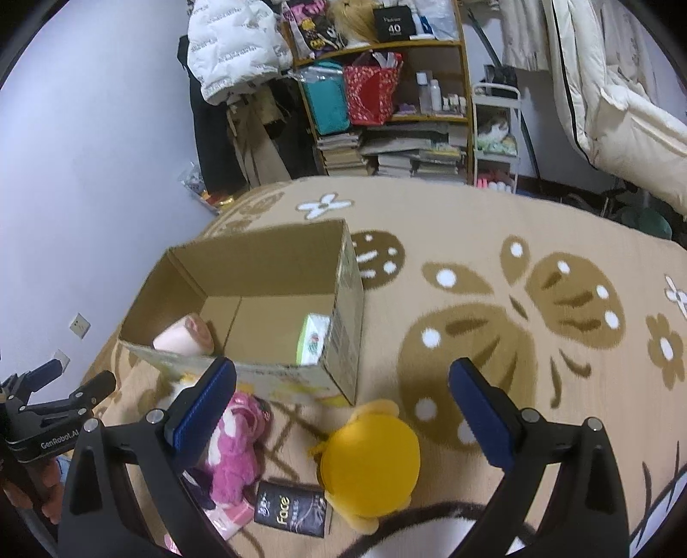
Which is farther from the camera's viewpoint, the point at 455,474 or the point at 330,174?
the point at 330,174

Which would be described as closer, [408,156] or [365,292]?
[365,292]

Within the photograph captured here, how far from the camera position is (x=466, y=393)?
8.8cm

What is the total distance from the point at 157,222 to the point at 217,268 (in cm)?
105.2

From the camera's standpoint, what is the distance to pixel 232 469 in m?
0.173

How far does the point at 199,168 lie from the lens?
1.055 meters

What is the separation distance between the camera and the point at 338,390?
0.620 feet

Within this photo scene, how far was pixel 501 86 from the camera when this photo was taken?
60.8 centimetres

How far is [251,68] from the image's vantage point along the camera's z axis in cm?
61.5

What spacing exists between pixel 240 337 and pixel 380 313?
17.5 cm

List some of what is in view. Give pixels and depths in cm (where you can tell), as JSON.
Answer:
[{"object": "pink plush", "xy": [238, 447], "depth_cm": 18.0}, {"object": "pink soft roll", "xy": [185, 337], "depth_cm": 24.2}, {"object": "green-and-white tissue pack", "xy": [313, 338], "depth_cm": 20.0}, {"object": "yellow plush", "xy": [371, 457], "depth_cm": 16.7}, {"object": "shelf", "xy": [429, 119], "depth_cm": 85.7}, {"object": "open cardboard box", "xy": [348, 292]}]

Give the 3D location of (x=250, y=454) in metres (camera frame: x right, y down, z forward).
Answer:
(-0.084, 0.154, 0.194)

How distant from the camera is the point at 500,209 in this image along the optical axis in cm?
38.0

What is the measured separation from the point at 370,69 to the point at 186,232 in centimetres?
114.1

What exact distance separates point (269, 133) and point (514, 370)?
4.049ft

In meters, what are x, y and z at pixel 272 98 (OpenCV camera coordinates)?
(-0.320, -0.843, 0.951)

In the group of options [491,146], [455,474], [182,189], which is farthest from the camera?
[182,189]

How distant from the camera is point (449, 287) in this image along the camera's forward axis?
29.7 centimetres
